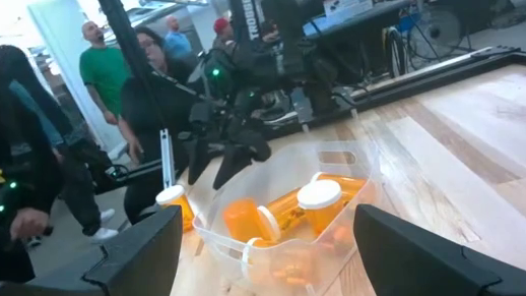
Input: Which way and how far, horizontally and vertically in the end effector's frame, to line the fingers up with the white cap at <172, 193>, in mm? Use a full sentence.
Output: It's 114 mm to the left and 168 mm down in the gripper's frame.
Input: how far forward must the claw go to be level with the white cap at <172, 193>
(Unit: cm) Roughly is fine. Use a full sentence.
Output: The forward distance from the fingertips along the tool axis to the white cap at <172, 193> is 36 cm.
